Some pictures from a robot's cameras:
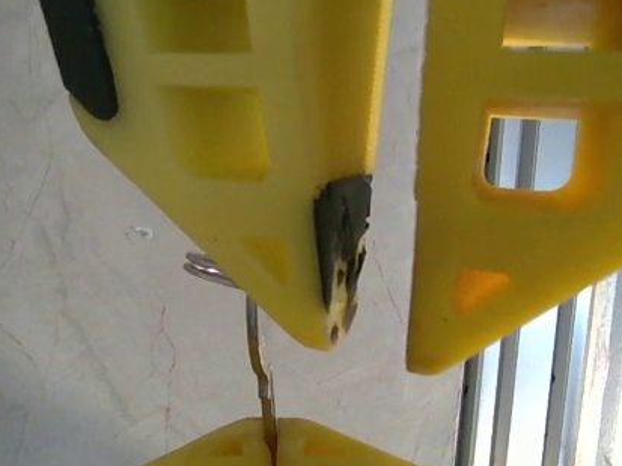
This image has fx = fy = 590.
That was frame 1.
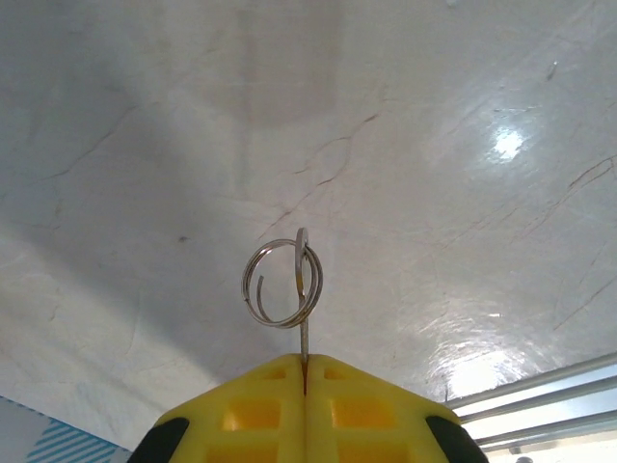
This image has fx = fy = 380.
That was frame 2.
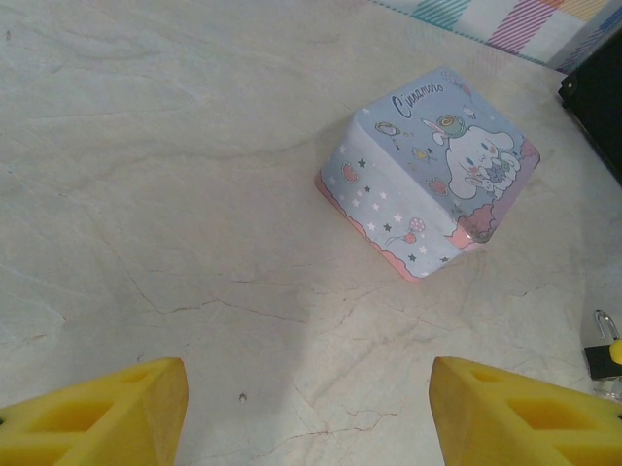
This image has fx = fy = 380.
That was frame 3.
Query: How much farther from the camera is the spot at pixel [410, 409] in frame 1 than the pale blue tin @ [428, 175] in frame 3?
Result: 1.7in
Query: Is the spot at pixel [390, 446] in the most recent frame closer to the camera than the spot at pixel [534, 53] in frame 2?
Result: No
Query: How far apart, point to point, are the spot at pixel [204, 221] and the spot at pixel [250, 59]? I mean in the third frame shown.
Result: About 7.9in
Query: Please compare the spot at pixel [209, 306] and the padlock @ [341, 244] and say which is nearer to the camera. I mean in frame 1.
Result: The padlock @ [341, 244]
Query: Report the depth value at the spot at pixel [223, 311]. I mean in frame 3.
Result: About 9.3in
